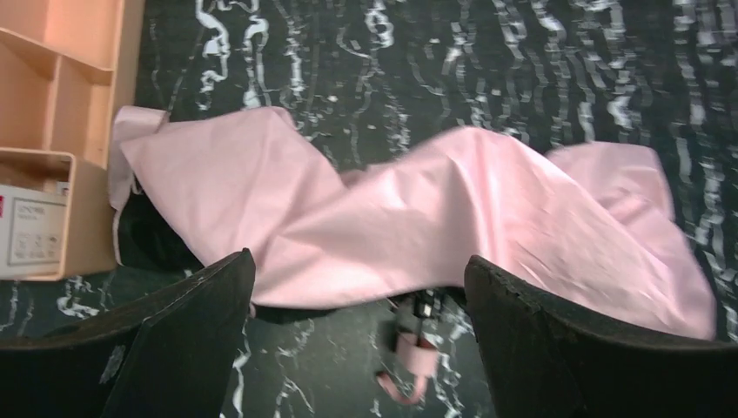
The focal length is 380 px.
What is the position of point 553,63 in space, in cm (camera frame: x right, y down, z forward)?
(23.0, -17.9, 44.7)

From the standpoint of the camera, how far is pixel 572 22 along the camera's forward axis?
456 mm

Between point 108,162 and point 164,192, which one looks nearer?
point 164,192

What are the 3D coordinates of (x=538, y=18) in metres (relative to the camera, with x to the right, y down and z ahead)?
(0.210, -0.232, 0.445)

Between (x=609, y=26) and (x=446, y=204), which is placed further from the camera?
(x=609, y=26)

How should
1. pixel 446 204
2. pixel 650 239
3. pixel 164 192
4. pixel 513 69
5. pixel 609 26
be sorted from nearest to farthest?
1. pixel 446 204
2. pixel 164 192
3. pixel 650 239
4. pixel 513 69
5. pixel 609 26

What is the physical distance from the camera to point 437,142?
23.8cm

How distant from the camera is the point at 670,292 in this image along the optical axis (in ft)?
0.873

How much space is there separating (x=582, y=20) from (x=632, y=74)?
95mm

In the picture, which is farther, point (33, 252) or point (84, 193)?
point (84, 193)

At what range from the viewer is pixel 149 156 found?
27.3 cm

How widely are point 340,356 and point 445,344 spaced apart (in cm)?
11.0

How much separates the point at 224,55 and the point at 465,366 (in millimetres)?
398

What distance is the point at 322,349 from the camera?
36.3 centimetres

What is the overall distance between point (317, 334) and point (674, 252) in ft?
1.139

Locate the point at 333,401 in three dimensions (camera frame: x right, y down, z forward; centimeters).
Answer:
(-2.8, 18.3, 36.2)

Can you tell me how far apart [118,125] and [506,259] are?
1.067 ft

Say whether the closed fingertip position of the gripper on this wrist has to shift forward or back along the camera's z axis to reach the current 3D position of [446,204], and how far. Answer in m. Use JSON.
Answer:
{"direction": "forward", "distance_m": 0.085}

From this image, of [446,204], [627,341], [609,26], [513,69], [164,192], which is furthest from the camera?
[609,26]

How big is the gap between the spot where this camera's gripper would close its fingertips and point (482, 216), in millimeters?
116

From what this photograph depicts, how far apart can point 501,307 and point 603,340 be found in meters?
0.044

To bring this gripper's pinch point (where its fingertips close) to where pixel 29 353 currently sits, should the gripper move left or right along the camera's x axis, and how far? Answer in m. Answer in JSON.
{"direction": "left", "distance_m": 0.042}

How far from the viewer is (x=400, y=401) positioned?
0.368m

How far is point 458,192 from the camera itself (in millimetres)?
231

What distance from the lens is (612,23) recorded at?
471mm

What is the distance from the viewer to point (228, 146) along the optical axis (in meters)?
0.272

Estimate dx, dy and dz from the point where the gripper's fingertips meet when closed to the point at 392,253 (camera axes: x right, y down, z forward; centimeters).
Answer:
(2.3, 1.0, 10.3)
